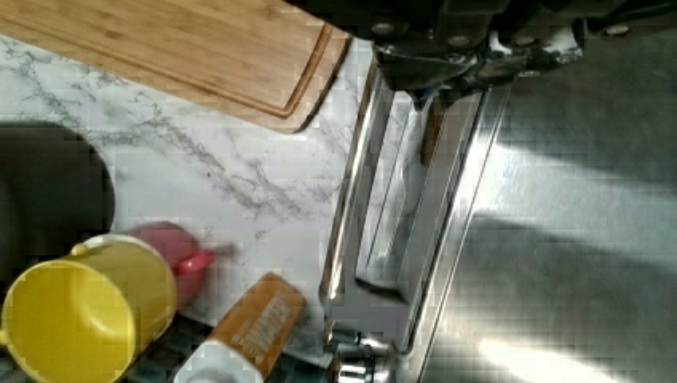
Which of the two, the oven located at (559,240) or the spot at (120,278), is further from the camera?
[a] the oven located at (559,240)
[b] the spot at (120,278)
b
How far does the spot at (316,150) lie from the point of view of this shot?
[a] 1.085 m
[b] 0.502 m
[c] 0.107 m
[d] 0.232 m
b
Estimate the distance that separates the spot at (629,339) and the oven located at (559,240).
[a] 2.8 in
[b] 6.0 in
a
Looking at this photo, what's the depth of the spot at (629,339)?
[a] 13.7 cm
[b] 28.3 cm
b
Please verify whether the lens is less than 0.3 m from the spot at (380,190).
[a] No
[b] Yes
a
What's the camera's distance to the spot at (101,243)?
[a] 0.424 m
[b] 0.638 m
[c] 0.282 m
a
